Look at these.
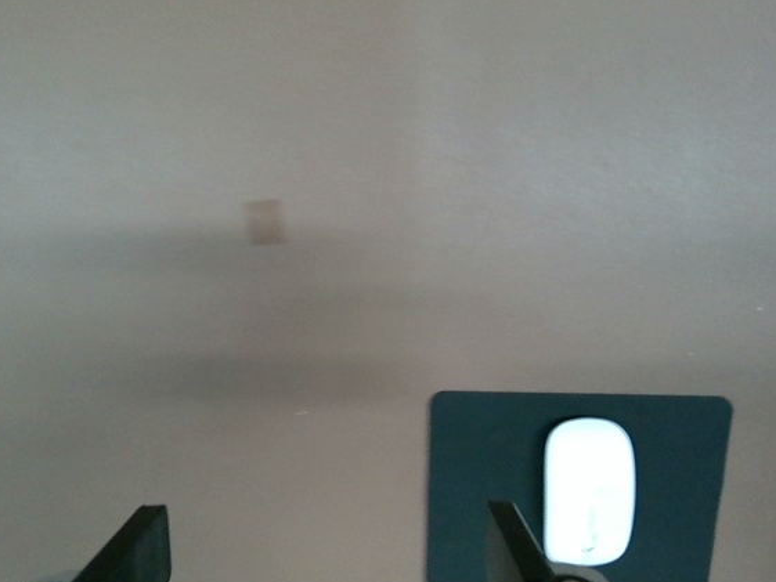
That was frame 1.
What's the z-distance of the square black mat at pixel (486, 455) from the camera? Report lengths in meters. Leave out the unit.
0.380
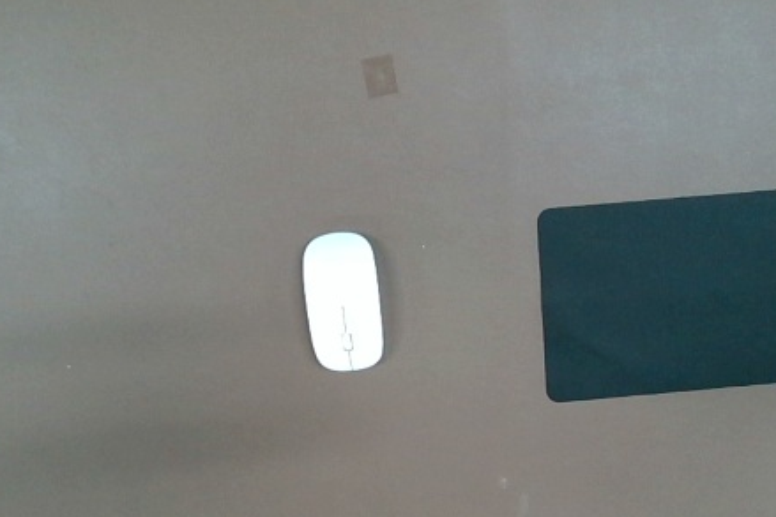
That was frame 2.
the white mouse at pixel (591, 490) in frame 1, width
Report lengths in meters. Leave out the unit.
0.061
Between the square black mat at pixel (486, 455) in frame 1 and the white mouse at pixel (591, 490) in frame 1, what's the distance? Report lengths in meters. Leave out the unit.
0.072
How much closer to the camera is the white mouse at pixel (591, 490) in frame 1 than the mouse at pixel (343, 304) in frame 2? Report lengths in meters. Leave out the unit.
0.187
